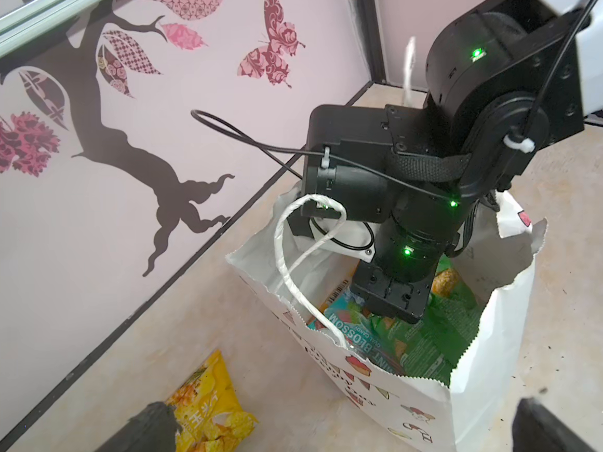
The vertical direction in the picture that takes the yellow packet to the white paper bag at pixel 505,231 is up.
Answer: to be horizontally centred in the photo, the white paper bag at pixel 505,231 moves left.
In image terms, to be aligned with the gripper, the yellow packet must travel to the right.
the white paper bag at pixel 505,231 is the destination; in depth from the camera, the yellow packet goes closer
